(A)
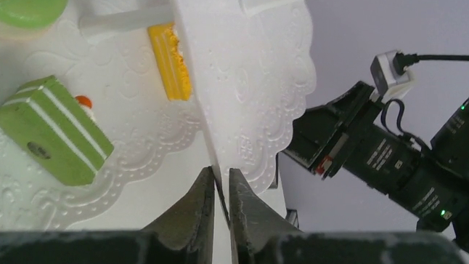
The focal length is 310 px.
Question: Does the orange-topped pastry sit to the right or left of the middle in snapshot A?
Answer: left

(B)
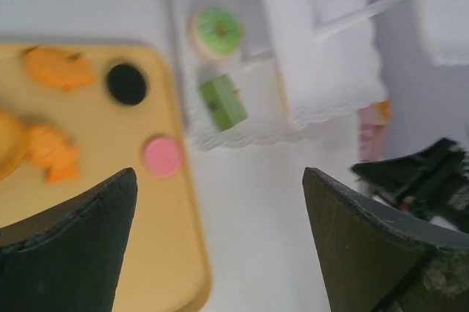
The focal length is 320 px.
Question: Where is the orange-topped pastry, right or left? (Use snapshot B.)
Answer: left

